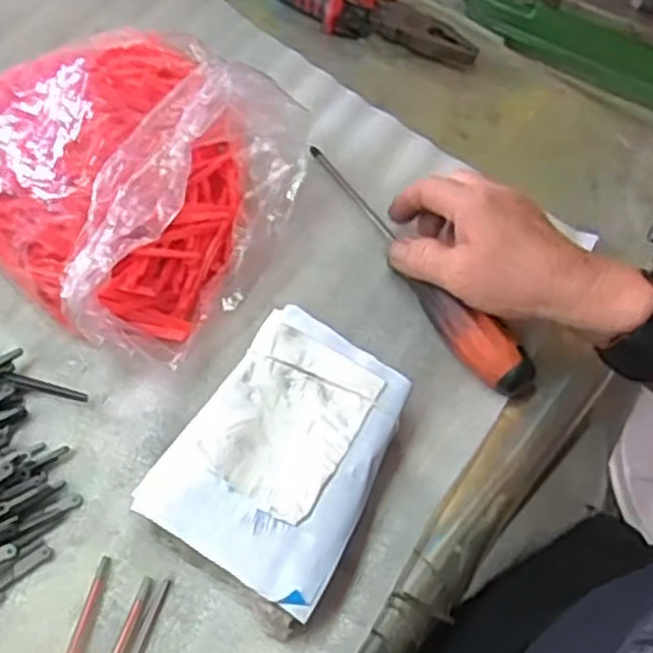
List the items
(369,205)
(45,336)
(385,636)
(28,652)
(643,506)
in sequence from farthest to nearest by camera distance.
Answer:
1. (643,506)
2. (369,205)
3. (45,336)
4. (385,636)
5. (28,652)

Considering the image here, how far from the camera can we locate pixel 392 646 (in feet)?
1.202

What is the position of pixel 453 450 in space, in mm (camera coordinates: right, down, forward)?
(66, 66, 416)

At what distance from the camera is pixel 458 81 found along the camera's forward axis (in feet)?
1.892

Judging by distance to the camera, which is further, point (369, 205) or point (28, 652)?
point (369, 205)

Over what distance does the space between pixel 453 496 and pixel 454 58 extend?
0.337m

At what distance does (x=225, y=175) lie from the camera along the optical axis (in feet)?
1.475

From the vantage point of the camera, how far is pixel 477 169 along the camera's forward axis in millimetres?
534

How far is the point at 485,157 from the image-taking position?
53.9 centimetres

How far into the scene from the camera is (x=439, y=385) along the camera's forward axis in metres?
0.438

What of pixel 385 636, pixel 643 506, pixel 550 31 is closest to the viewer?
pixel 385 636

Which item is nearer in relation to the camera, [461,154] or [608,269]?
[608,269]

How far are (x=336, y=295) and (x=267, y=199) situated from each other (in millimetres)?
74

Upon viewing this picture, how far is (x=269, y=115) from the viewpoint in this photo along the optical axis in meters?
0.417

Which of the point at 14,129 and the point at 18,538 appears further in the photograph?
the point at 14,129

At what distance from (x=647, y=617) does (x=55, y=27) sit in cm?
51.2

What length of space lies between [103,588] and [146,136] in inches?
8.45

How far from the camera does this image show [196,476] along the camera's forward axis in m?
0.344

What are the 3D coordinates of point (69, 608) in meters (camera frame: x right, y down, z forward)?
(-0.120, 0.131, 0.345)

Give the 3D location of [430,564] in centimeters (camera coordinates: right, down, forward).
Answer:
(5.0, 11.8, 38.8)

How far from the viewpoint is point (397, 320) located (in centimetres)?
46.2

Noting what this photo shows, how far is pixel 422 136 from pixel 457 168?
0.035 meters

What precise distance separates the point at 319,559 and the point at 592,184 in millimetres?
329
